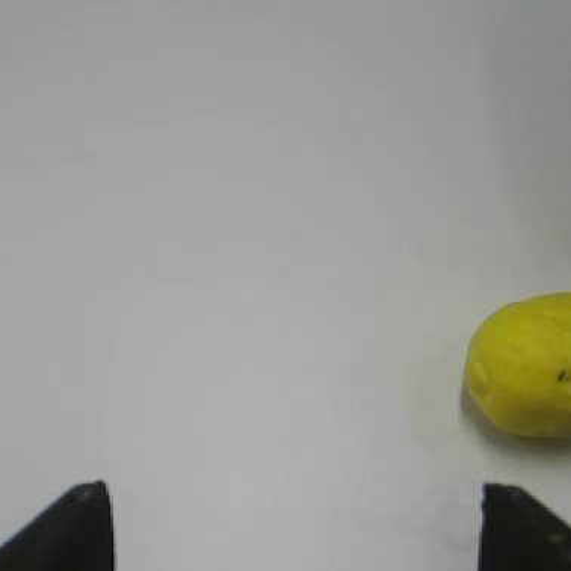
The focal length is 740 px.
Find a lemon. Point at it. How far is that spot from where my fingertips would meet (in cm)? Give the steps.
Where the fingertips would meet: at (295, 541), depth ≈ 12.0 cm
Lemon: at (565, 363), depth ≈ 30.2 cm
Ahead = object depth − fingertip depth = 30.2 − 12.0 = 18.2 cm
Right of the fingertips ≈ 11.3 cm
Down from the fingertips ≈ -2.3 cm
Straight-line distance = √(ahead² + right² + down²) = √(18.2² + 11.3² + (-2.3)²) = 21.5 cm
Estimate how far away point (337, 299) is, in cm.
38.5
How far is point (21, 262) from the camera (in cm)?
40.7
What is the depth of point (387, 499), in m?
0.337
